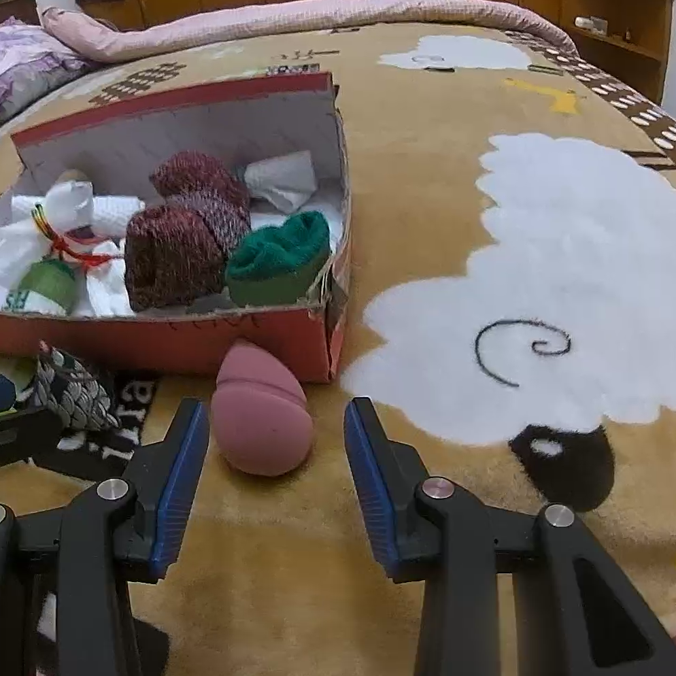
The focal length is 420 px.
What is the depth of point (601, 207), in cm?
23.9
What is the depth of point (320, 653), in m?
0.105
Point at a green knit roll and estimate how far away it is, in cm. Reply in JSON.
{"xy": [278, 259], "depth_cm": 17.0}
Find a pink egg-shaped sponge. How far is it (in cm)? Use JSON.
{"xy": [261, 422], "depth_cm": 14.3}
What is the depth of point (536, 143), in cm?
32.0
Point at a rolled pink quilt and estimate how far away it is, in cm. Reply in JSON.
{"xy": [311, 19], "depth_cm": 93.6}
